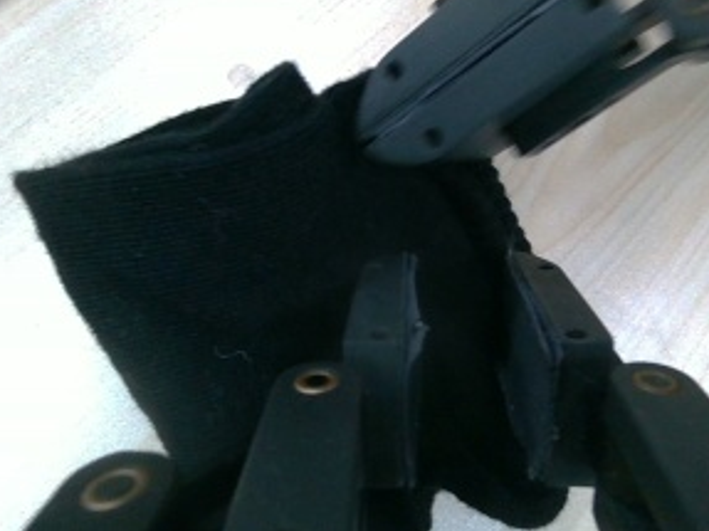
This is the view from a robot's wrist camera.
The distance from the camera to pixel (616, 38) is 61 mm.
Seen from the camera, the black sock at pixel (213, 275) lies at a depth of 72 mm.
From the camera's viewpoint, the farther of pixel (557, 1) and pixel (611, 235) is pixel (611, 235).
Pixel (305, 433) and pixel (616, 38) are 58 mm apart.
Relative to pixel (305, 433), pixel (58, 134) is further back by 63 mm.
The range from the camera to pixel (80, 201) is 67 mm.
